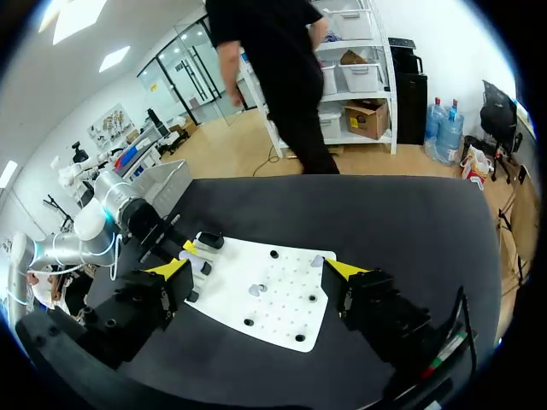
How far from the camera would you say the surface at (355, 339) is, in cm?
16.0 cm, roughly.
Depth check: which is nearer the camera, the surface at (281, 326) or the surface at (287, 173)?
It looks like the surface at (281, 326) is nearer.
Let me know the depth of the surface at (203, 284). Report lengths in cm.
Estimated at 29.9 cm.
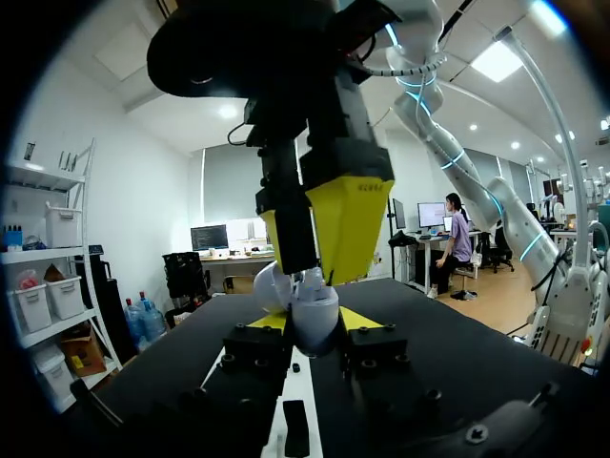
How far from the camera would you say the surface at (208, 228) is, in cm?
258.7 cm, roughly.
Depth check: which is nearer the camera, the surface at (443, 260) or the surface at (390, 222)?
It looks like the surface at (443, 260) is nearer.
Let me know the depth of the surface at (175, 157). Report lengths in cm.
Estimated at 243.7 cm.
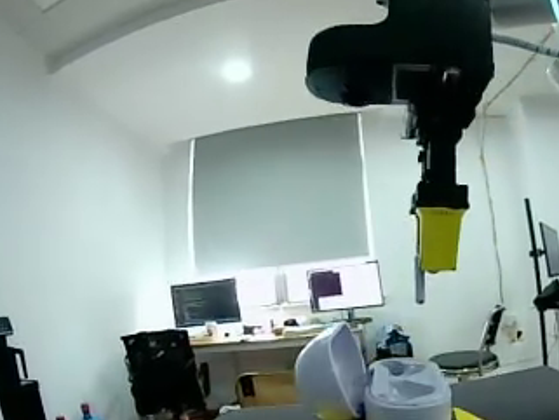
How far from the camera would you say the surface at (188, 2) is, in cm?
180.0 cm, roughly.
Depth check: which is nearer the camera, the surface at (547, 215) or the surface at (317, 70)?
It looks like the surface at (317, 70) is nearer.
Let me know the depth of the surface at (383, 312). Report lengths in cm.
Estimated at 273.3 cm.
